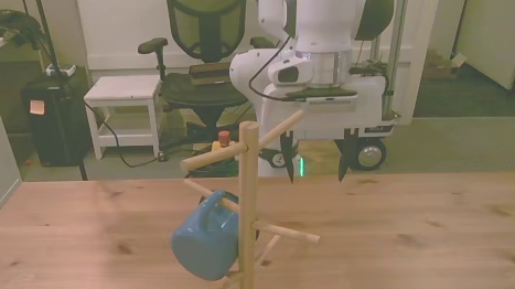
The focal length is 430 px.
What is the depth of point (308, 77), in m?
0.666
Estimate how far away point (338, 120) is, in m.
0.715
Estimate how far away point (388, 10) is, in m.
0.701
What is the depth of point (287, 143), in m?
0.744
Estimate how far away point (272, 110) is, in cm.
71.2
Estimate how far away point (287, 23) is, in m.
0.698
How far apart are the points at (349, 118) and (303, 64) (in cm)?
12.2
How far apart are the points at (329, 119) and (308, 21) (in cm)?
15.8
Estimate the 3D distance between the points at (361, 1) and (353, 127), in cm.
19.6
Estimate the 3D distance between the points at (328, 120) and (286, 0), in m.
0.201
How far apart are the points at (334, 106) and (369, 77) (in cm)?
7.0
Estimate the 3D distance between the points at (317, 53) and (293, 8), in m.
0.084
